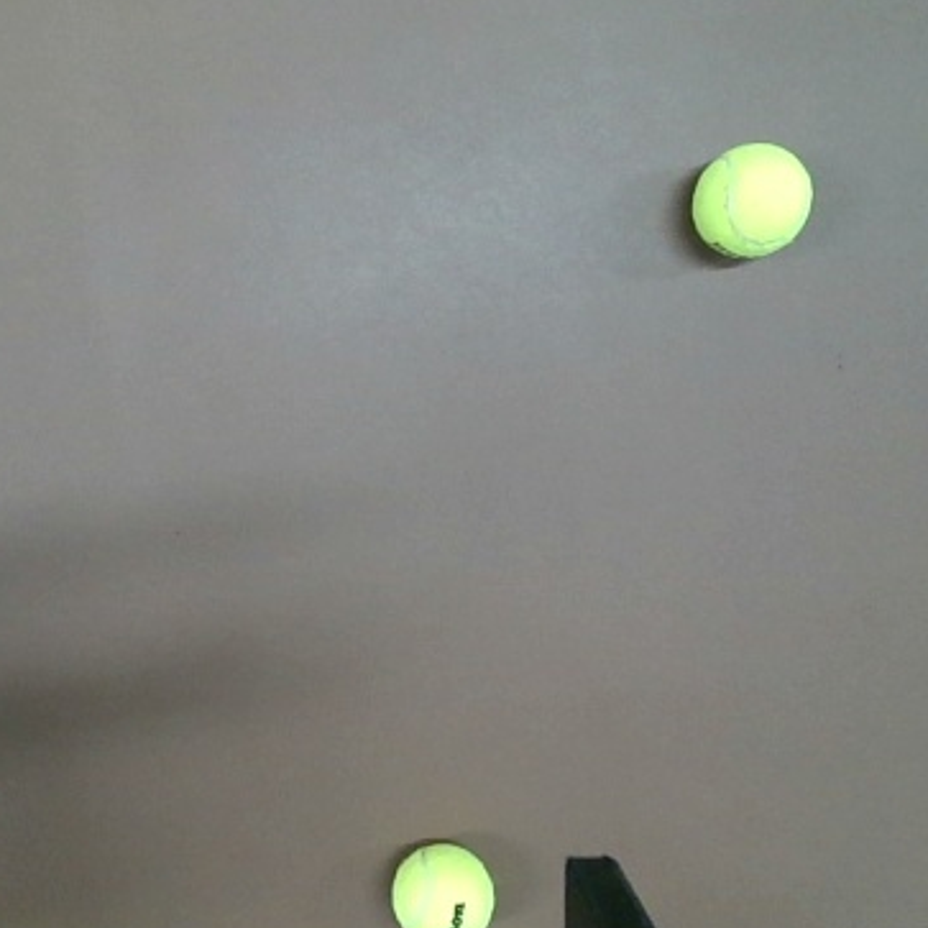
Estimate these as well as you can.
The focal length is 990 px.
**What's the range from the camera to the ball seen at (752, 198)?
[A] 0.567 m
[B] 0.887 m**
[A] 0.567 m

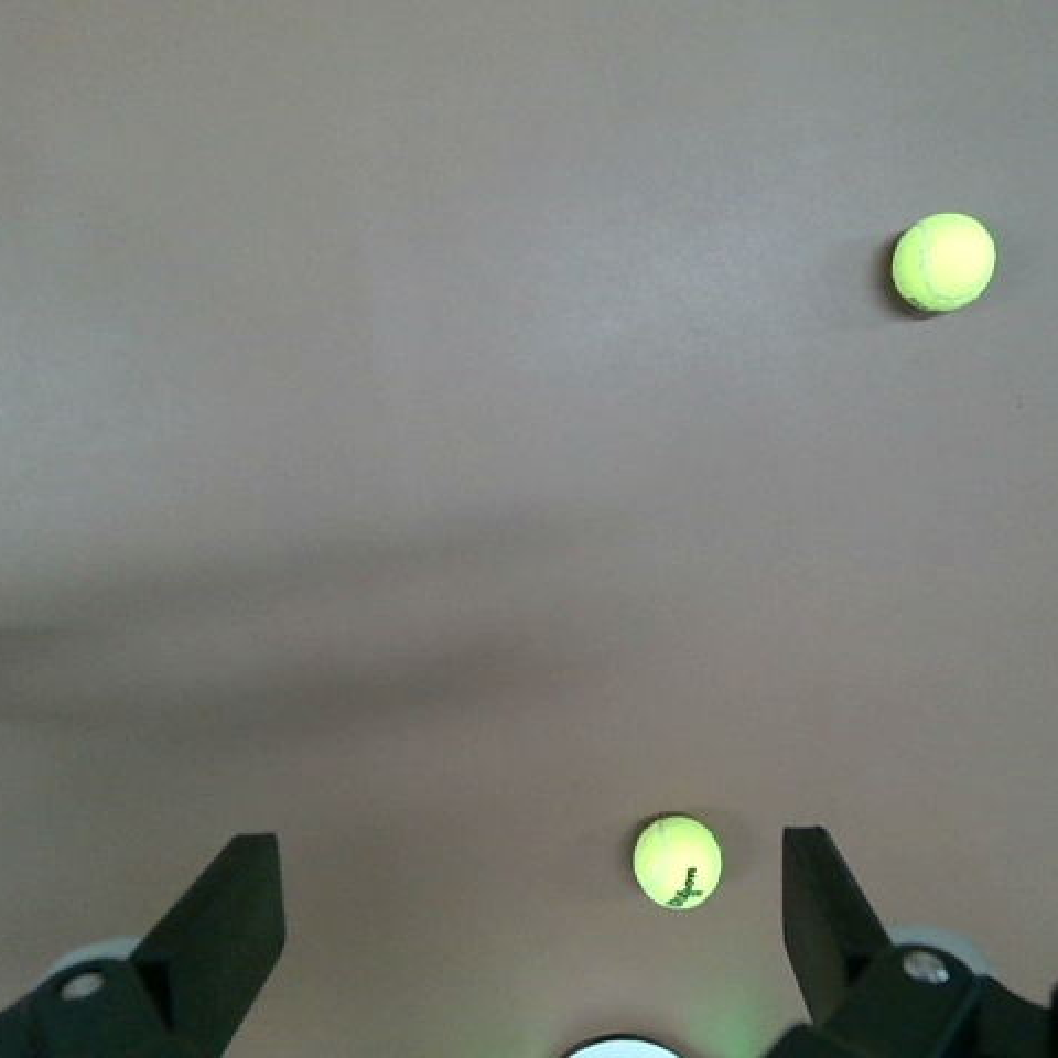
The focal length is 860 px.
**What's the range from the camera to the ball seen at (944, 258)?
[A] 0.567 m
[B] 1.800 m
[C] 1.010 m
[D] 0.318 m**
[A] 0.567 m

